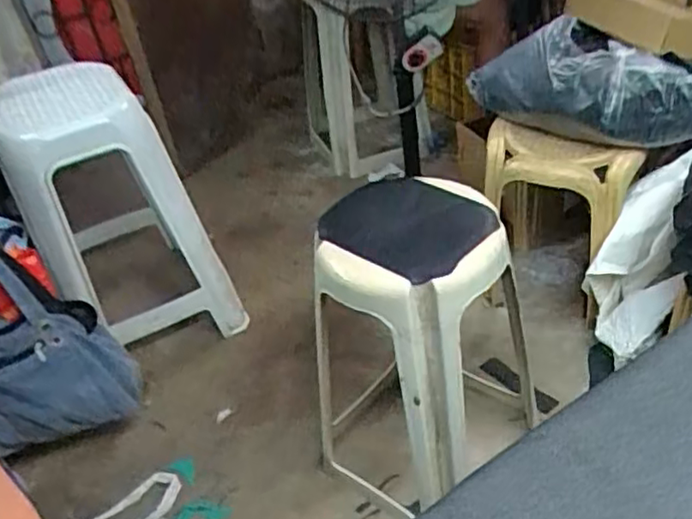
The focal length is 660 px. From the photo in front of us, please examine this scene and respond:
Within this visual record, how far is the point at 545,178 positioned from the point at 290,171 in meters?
1.172

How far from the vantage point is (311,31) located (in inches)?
96.06

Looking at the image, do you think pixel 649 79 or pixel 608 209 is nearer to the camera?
pixel 649 79

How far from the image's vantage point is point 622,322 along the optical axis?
4.516ft

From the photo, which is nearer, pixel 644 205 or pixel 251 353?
pixel 644 205

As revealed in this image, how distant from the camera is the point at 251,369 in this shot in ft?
5.310

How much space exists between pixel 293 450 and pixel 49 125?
826mm

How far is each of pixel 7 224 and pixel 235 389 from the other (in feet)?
1.976

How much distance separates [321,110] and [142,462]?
4.859 feet

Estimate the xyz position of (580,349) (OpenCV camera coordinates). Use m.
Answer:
(0.544, 0.210, 1.469)

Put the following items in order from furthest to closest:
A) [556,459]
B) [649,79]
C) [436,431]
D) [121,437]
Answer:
[121,437] > [649,79] > [436,431] > [556,459]

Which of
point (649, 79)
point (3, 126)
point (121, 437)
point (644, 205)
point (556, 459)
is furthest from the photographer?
point (121, 437)

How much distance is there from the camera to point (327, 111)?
2.457 m

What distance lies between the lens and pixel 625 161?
1.239m

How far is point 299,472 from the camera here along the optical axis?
4.443 feet

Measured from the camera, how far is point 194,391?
1.602 m

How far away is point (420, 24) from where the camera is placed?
1.797m

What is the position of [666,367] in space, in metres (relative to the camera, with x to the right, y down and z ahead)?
(0.239, 0.080, 0.464)

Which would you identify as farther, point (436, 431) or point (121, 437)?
point (121, 437)

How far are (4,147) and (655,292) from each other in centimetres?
132.6

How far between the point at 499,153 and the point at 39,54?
195.5cm

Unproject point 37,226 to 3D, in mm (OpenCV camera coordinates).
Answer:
(-639, -66, 1449)

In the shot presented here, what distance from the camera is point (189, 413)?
154.4cm
